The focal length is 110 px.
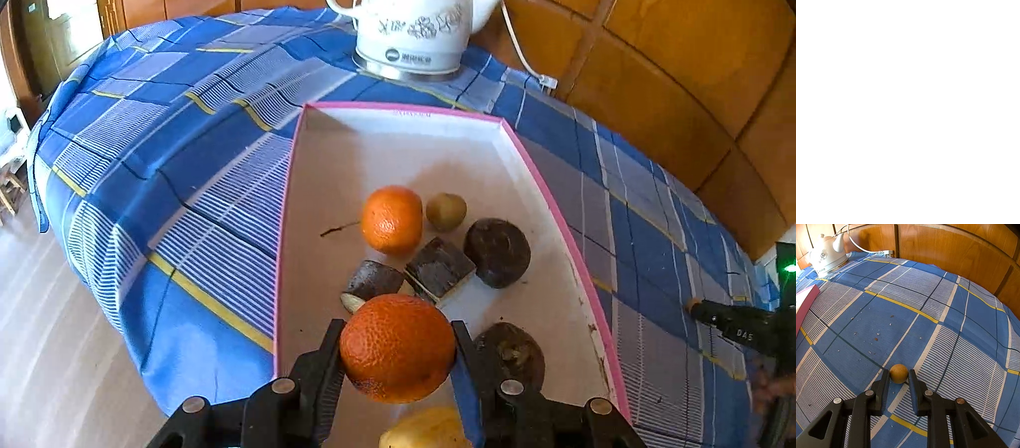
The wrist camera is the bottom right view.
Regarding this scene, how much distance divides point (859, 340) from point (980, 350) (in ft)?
0.665

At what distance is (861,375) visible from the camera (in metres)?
0.124

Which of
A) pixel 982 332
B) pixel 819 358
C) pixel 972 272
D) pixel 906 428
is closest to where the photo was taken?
pixel 906 428

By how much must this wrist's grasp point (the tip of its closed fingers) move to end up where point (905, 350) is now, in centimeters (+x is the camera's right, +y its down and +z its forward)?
(0.6, -2.7, 2.2)

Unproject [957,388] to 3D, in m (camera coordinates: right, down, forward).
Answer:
(0.071, 0.071, 0.122)

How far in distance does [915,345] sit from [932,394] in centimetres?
8.4

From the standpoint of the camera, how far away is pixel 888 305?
0.187 meters

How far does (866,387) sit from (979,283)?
1.358ft

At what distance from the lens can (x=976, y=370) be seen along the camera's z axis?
136 mm

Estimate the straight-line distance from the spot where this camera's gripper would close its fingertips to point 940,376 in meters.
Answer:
0.055

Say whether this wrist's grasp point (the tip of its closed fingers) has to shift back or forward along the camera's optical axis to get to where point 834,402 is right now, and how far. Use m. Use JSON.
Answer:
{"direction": "back", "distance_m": 0.072}

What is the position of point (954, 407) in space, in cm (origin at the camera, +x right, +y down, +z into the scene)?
(3.8, 5.3, 6.2)

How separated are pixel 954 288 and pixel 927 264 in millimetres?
128

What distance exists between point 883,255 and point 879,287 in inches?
9.91

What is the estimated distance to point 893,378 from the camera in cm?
11.5

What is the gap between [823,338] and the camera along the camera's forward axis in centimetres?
14.5

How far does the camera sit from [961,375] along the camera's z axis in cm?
13.2

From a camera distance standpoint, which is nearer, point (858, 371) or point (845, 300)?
point (858, 371)

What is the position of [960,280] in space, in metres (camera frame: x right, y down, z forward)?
(0.154, -0.163, 0.248)

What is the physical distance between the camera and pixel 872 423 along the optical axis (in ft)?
0.303

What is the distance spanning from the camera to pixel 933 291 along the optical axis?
0.215 metres

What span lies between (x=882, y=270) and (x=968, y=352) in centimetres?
29.0

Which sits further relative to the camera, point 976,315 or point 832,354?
point 976,315

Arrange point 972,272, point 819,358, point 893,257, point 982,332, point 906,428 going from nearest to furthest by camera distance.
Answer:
point 906,428, point 819,358, point 982,332, point 972,272, point 893,257

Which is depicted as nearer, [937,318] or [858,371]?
[858,371]

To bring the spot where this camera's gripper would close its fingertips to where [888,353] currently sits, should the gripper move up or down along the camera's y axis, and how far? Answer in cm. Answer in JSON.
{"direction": "up", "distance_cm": 2.2}

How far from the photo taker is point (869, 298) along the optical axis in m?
0.194
